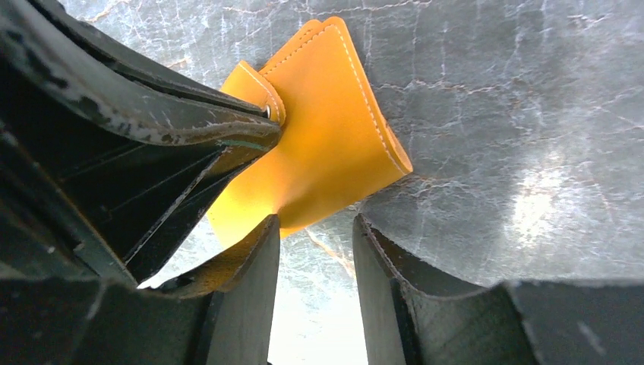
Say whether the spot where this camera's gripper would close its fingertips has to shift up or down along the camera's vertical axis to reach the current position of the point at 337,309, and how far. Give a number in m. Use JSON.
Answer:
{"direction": "down", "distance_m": 0.047}

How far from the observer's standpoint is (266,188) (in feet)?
0.512

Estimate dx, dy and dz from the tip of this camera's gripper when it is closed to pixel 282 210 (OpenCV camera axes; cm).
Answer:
(-1.6, -0.4, 0.4)

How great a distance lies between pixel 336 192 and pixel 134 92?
8.8 centimetres

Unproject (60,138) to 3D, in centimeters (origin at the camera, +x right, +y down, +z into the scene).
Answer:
(-4.7, -0.8, 5.9)

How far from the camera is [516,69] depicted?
11.5 cm

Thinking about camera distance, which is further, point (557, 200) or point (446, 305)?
point (557, 200)

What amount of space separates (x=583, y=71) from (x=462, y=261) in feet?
0.259

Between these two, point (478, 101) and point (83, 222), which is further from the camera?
point (478, 101)

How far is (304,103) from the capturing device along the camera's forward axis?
0.453ft

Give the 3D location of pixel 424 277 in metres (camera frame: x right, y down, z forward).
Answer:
(0.025, 0.022, 0.078)

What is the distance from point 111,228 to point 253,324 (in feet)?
0.153

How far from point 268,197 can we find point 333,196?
3.4 centimetres

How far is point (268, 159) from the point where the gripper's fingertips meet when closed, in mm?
36

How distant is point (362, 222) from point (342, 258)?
0.038 metres

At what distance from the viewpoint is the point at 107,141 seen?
0.067m

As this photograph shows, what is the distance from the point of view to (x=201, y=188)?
12.1cm

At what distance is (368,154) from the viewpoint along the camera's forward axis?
0.420 feet

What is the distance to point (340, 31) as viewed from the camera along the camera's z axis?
129mm

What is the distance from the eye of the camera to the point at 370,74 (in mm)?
139

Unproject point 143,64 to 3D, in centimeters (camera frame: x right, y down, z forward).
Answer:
(-4.6, -3.1, 8.5)

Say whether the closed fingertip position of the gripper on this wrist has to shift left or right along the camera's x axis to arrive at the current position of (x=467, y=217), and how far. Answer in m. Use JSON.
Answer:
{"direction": "right", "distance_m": 0.060}

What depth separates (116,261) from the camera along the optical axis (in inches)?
3.21

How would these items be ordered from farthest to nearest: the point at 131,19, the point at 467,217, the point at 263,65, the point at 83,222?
1. the point at 131,19
2. the point at 263,65
3. the point at 467,217
4. the point at 83,222

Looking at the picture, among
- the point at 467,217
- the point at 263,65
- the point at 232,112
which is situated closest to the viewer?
the point at 232,112

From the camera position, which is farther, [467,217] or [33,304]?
[467,217]

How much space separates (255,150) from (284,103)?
2.5 centimetres
